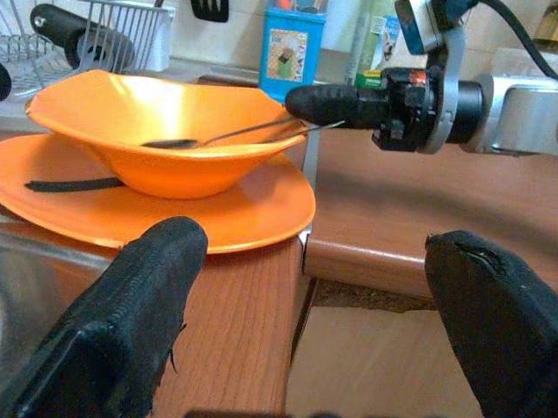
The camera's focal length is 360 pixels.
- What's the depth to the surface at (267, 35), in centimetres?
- ~59.5 cm
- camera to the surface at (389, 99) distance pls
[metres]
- ~0.257 m
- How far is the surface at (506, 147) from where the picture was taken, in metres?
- ~0.262 m
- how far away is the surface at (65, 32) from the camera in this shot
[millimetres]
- ~518 mm
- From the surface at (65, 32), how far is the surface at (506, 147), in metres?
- ~0.587 m
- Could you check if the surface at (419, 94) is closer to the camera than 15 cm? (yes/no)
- No
